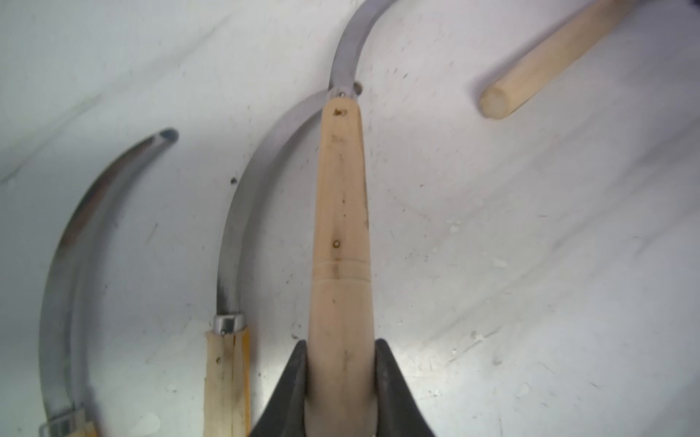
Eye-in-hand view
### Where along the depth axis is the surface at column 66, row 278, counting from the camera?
5.7 in.

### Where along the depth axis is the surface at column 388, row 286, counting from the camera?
6.2 in.

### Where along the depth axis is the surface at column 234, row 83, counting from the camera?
6.7 in.

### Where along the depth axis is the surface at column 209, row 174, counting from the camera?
6.4 in.

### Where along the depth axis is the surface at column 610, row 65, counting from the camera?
7.4 in.

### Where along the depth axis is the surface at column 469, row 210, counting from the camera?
6.6 in.

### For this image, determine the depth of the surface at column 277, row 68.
6.8 in.

